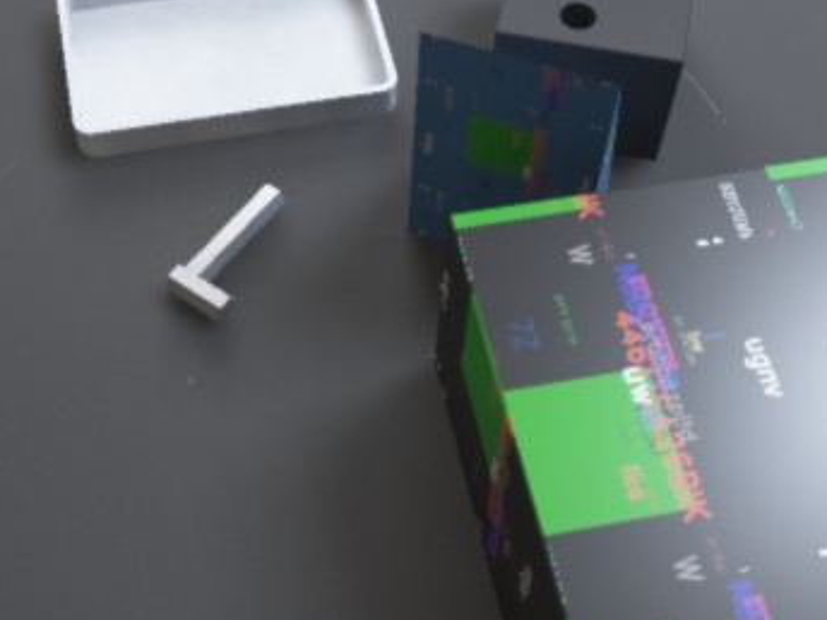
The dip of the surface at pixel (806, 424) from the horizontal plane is 0°.
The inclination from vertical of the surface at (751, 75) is 90°.
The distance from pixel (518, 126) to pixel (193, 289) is 11.7 centimetres.
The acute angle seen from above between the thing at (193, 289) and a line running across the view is 55°.
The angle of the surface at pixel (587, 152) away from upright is 0°.
